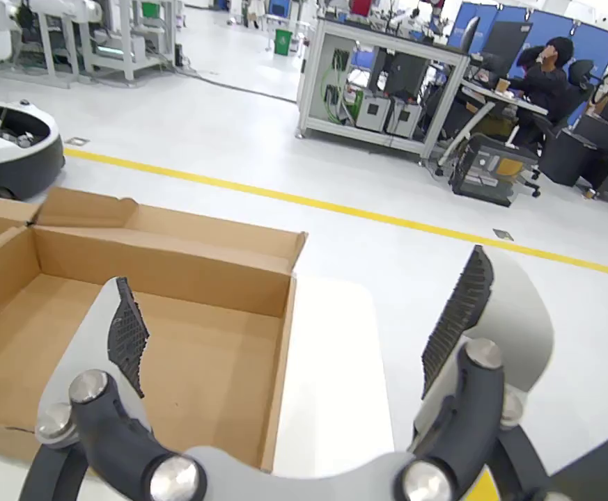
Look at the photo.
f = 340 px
What's the distance from my viewpoint to the spot at 563,217?
A. 4.0 m
B. 2.7 m
B.
How far does the white table at 336,355 lie from the point of view of this shot?
A. 0.8 m
B. 0.2 m
C. 0.4 m
C.
Tell me the distance from the viewpoint to the spot at 515,216.
A. 1.5 m
B. 2.5 m
C. 0.5 m
D. 0.9 m
B.
what's the real distance the white table at 336,355 to the spot at 485,138
A. 2.7 m
B. 1.6 m
C. 8.0 m
D. 4.7 m
A.
how about the spot at 196,197, is it farther than 2.9 m from the camera
A. No
B. Yes
A.
In three-dimensional space, how far apart are the spot at 122,123 and the spot at 418,209?
A. 8.2 m
B. 2.2 m
C. 4.3 m
D. 15.8 m
B.
Okay, the spot at 68,97 versus the spot at 418,209: which one's closer to the camera?
A. the spot at 68,97
B. the spot at 418,209
B.
